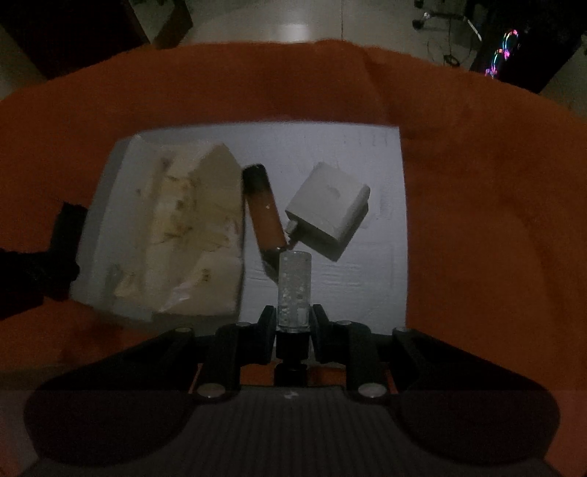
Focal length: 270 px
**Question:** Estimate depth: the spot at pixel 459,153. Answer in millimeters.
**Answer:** About 302 mm.

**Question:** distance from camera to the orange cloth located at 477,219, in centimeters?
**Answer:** About 28.3 cm.

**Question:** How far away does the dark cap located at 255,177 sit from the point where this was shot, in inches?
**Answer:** About 10.3 in.

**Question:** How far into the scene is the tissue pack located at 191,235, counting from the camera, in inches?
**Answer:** About 7.8 in.

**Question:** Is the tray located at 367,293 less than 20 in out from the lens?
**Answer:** Yes.

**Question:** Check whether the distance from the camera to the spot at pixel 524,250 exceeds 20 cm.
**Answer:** Yes.

